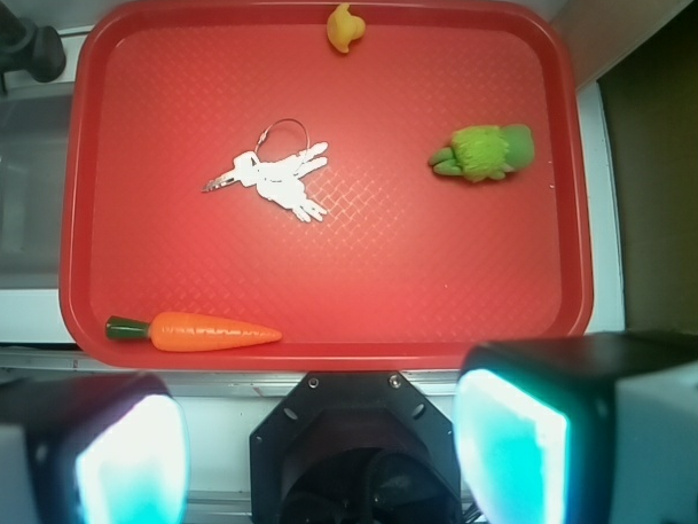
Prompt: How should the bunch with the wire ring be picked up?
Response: Grip the flat bunch, not the ring

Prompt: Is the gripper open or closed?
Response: Wide open

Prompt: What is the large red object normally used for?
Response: It is normally used for carrying or holding items such as food and dishes.

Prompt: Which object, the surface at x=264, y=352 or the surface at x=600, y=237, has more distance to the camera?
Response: The surface at x=600, y=237

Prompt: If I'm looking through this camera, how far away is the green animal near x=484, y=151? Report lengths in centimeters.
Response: 28.4 cm

